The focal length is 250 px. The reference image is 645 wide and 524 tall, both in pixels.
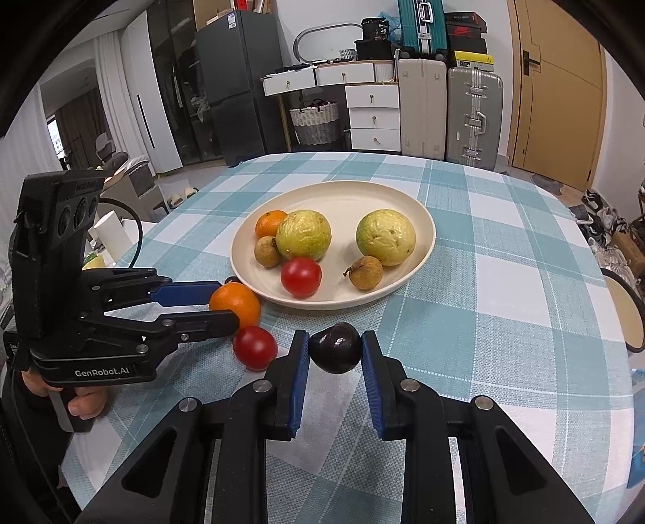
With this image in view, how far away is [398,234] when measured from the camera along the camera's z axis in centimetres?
19.1

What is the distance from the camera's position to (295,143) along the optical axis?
6.737ft

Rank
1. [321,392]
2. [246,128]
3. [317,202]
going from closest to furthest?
[321,392] < [317,202] < [246,128]

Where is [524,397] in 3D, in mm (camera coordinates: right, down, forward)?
(137, 86, 123)

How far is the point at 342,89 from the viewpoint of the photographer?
156.9 cm

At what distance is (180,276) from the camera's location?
26.1 centimetres

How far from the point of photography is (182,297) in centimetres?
16.6

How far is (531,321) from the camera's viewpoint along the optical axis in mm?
164

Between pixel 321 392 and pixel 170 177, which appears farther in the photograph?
pixel 170 177

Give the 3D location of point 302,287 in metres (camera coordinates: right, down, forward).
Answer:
(-0.025, 0.008, 0.197)

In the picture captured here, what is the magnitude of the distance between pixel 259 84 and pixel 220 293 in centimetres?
217.3

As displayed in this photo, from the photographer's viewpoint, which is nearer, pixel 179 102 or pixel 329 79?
pixel 329 79

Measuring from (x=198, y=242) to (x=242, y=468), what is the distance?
1.080 ft

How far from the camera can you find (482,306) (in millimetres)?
185

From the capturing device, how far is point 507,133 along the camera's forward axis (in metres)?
1.66

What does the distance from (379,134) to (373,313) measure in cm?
185.8

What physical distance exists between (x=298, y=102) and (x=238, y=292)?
2546 millimetres

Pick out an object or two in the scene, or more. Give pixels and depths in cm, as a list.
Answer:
- dark plum (336, 348): 11.4 cm
- red tomato (255, 348): 15.6 cm
- cream plate (419, 218): 24.8 cm
